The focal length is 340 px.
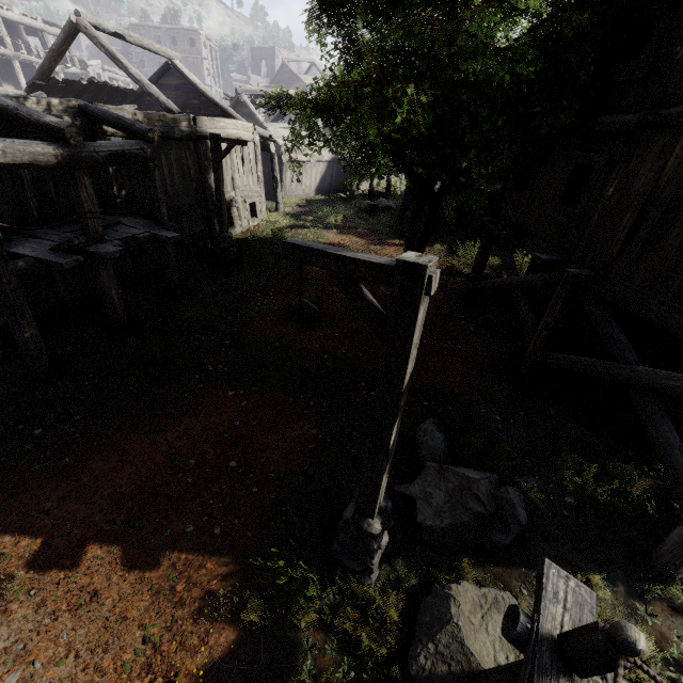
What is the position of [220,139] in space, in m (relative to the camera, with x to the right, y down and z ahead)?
(-4.43, -7.40, 12.50)

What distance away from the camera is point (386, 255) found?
55.9 feet

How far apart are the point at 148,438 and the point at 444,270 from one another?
43.6 feet

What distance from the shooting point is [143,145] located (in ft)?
31.7

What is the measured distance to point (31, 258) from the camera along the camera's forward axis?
7621 millimetres

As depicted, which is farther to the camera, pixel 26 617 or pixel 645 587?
pixel 645 587

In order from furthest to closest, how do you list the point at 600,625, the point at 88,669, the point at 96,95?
the point at 96,95 > the point at 88,669 > the point at 600,625

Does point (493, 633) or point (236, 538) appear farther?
point (236, 538)

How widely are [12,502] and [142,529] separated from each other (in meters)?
2.39

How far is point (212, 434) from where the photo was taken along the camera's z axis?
23.9 ft

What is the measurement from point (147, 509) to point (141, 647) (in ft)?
6.37

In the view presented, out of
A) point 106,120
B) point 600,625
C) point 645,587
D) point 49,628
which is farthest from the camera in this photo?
point 106,120

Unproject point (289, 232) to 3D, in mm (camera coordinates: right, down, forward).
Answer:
(-2875, -6076, 18969)

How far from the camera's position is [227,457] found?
22.4 ft

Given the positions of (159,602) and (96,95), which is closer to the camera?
(159,602)

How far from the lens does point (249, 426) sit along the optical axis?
7.50 m

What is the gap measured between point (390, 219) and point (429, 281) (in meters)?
20.6

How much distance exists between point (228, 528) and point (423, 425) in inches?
170

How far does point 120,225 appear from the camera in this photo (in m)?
10.3

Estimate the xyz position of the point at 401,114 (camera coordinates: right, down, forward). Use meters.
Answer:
(0.88, -3.32, 5.00)

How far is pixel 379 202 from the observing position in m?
24.9

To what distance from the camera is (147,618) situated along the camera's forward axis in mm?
4648

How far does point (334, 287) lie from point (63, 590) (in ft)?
36.5
